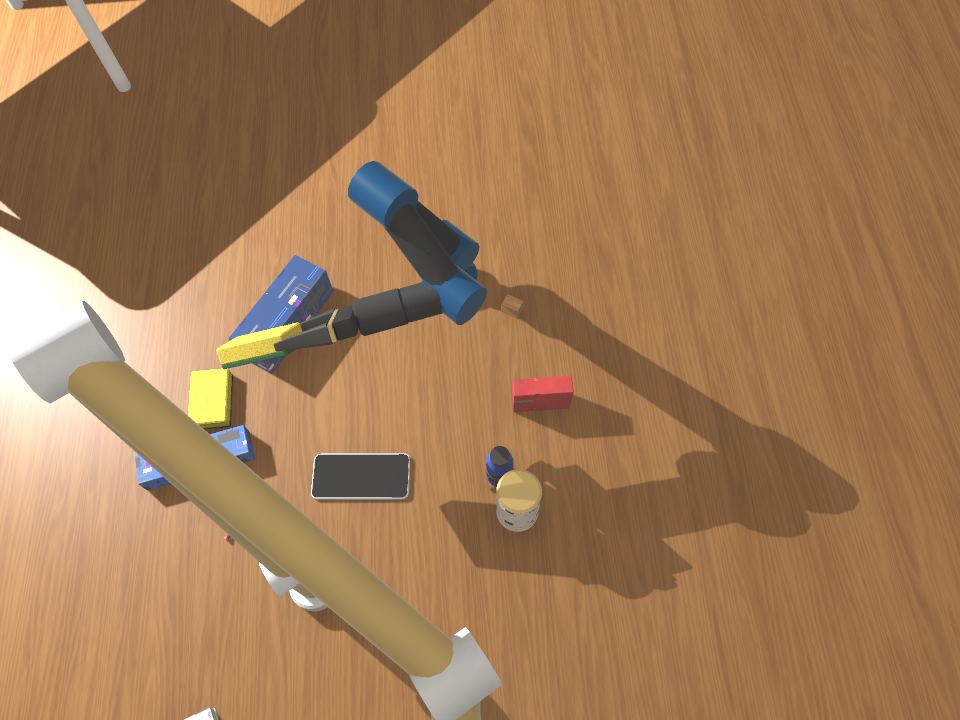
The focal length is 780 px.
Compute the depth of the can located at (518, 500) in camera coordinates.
1.12 m

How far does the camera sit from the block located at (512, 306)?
1.37 m

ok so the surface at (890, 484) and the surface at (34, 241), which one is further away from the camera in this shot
the surface at (34, 241)

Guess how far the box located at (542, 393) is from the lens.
1.25 m

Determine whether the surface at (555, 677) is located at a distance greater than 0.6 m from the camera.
yes

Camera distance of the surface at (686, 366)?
1.34 m

